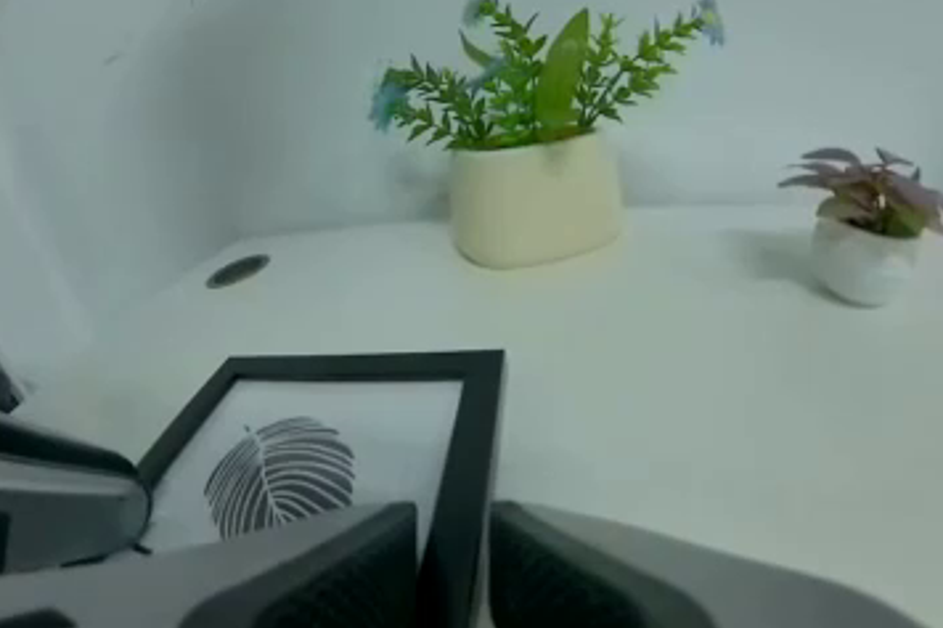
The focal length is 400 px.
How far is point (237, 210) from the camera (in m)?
0.469
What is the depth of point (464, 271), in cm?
27.8
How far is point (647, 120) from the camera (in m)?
0.297
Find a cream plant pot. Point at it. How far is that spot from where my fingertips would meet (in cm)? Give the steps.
Where the fingertips would meet: at (421, 494), depth ≈ 10.7 cm
Cream plant pot: at (533, 205), depth ≈ 24.4 cm
Ahead = object depth - fingertip depth = 24.4 - 10.7 = 13.7 cm
Right of the fingertips ≈ 6.2 cm
Down from the fingertips ≈ -11.7 cm
Distance = √(ahead² + right² + down²) = √(13.7² + 6.2² + (-11.7)²) = 19.1 cm
